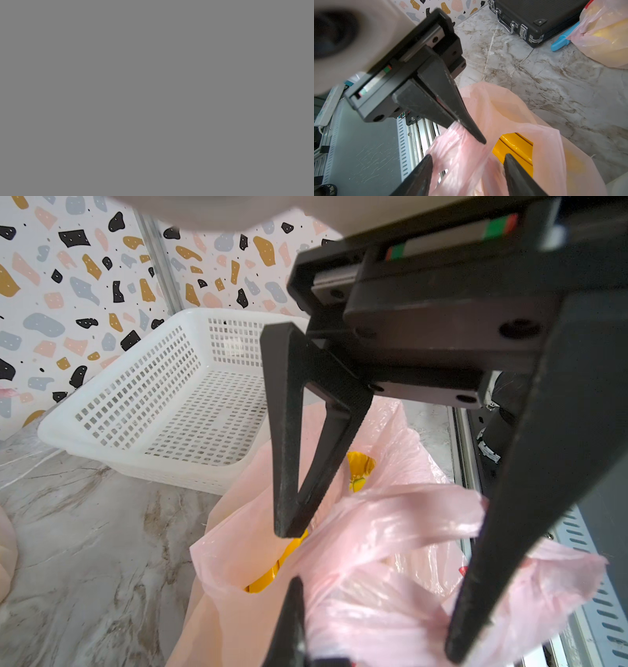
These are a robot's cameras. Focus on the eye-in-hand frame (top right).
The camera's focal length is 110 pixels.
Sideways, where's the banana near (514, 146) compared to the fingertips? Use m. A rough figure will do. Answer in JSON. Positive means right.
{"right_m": 0.10}
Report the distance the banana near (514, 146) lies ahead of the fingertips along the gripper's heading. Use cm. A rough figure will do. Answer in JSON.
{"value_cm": 11}
